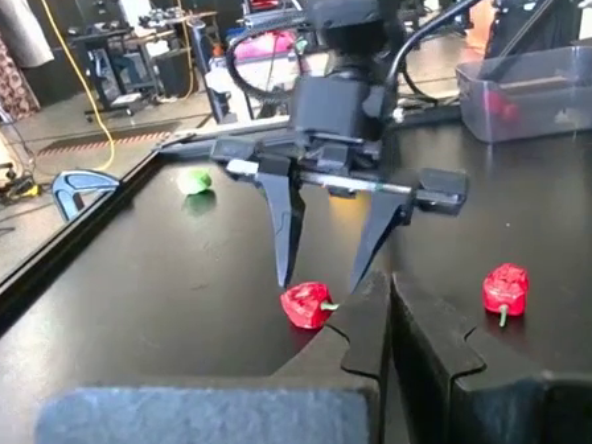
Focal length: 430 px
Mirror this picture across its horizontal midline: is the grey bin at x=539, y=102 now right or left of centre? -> Right.
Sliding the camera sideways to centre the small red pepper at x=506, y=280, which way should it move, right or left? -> Right.
